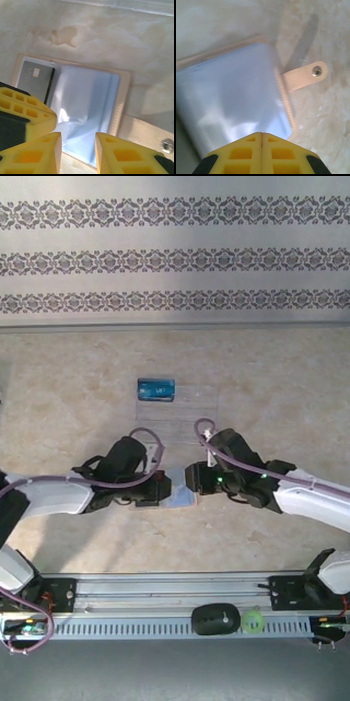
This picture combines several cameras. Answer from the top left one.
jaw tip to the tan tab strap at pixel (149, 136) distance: 82 millimetres.
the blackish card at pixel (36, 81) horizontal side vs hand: Left.
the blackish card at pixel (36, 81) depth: 208 millimetres.
